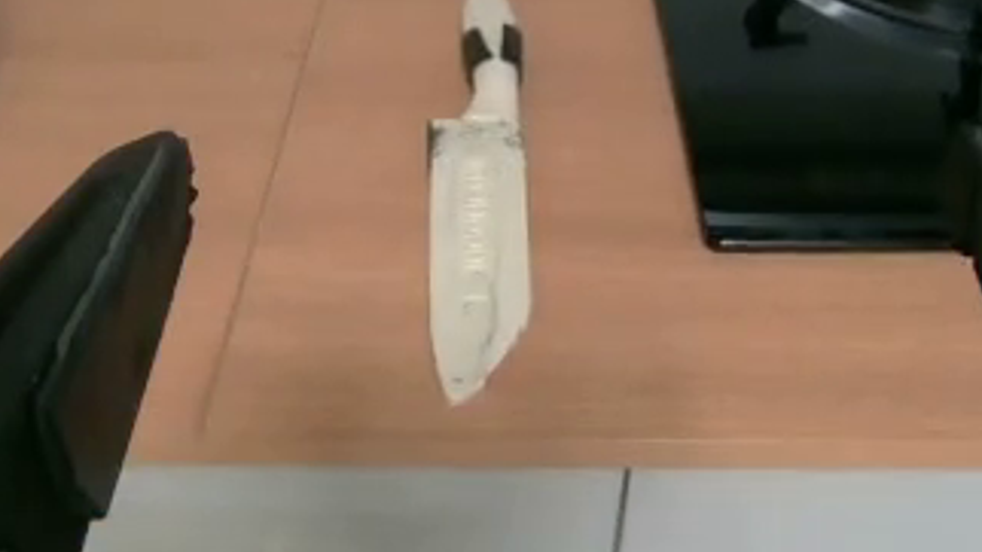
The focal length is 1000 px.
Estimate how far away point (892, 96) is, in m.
0.471
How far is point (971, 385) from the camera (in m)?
0.354
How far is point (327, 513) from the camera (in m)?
0.368
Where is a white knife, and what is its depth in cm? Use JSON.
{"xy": [480, 215], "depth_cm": 40.9}
